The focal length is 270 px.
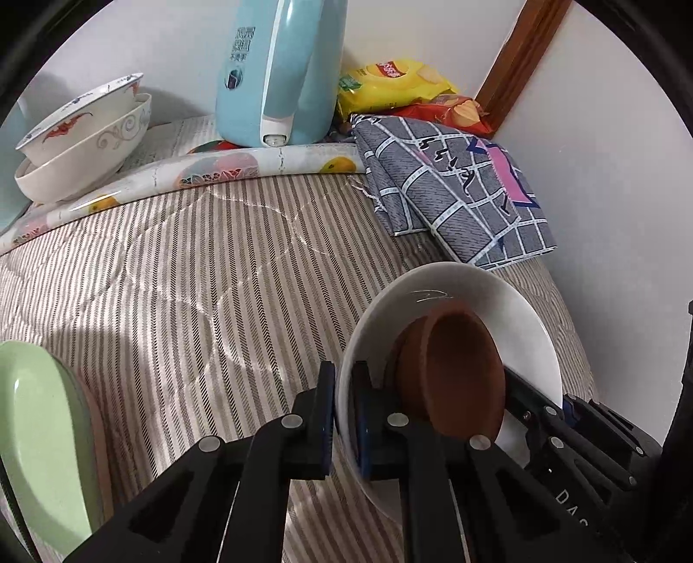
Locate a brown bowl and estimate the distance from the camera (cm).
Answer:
(463, 368), 12.0 cm

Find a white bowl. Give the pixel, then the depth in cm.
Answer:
(511, 303), 12.3 cm

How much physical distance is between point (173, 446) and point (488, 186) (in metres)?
0.391

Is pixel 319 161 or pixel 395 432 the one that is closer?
pixel 395 432

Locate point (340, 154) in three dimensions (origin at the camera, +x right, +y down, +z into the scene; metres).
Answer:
(-0.001, -0.149, 0.242)

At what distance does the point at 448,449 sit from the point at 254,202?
9.16 inches

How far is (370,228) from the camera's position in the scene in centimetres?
23.9

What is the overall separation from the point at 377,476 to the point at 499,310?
0.362 feet

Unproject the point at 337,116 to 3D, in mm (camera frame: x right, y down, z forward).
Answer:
(-6, -236, 282)

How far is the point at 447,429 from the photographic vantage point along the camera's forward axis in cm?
10.3

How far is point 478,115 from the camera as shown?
25.9 centimetres

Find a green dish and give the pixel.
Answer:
(39,441)

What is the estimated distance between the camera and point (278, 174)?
0.235m

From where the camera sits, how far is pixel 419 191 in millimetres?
203

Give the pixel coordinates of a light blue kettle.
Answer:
(277,73)

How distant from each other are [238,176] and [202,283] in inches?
4.51

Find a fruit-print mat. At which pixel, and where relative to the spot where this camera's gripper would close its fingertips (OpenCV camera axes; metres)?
(216, 169), offset (-0.115, -0.155, 0.072)

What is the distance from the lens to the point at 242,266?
0.189 m

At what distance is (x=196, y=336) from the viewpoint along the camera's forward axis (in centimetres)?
15.5

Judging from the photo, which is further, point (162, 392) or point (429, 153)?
point (429, 153)

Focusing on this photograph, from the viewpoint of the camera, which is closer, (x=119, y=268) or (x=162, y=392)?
(x=162, y=392)

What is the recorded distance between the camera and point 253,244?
0.199 metres
